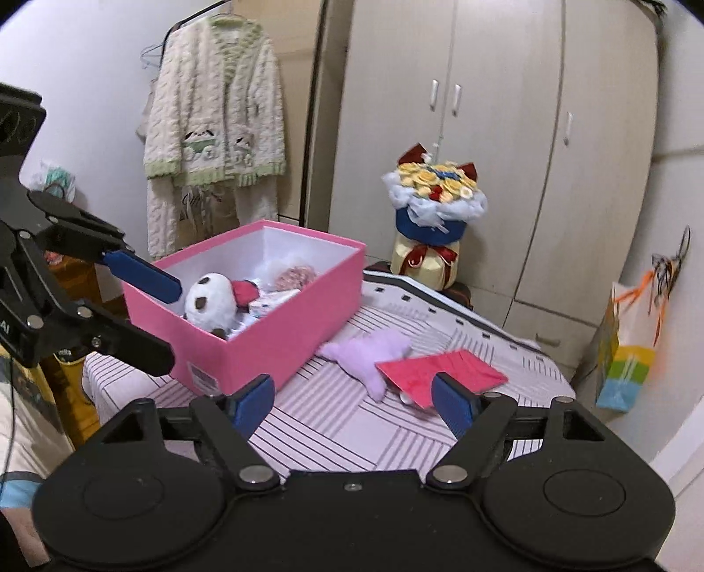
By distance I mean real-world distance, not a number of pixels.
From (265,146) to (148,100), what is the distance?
75.7 cm

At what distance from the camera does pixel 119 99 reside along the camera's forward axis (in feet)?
3.265

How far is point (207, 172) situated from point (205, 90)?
0.298m

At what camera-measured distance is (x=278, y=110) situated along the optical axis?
3.537 ft

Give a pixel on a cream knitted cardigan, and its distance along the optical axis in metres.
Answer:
(216, 110), 0.906 metres

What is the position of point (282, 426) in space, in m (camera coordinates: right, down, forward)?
(-0.073, 0.126, 0.326)

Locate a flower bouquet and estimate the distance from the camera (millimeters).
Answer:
(436,194), 743 millimeters

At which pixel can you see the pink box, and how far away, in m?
(273, 335), 0.320 m

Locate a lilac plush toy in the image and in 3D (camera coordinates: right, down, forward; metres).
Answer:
(370, 352), at (0.023, 0.055, 0.400)

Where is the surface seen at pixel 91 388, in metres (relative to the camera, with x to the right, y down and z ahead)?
(-0.360, 0.112, 0.339)

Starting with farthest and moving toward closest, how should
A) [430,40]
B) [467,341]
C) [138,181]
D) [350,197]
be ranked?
[138,181] → [350,197] → [430,40] → [467,341]

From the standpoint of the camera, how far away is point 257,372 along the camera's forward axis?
0.314m

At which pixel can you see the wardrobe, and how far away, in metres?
(506,132), 0.805 metres

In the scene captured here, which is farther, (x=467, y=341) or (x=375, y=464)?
(x=467, y=341)

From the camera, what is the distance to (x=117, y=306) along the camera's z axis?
4.706ft

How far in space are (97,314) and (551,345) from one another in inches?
48.56

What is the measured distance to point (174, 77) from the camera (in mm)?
745

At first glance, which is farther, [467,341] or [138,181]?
[138,181]

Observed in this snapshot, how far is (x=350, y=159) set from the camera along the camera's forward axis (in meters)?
1.052

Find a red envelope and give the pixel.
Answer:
(440, 366)

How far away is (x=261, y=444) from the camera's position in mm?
300

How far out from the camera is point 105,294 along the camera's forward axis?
1.377 m

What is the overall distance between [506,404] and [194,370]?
11.94 inches
